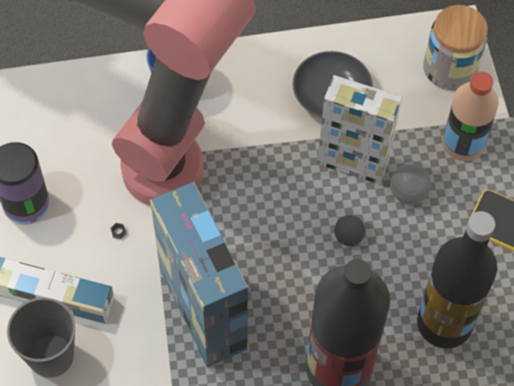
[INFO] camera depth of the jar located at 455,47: 6.0 ft
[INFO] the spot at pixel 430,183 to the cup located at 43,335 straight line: 1.9 ft
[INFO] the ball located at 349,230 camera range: 5.8 ft
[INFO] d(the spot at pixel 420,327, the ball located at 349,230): 0.5 ft
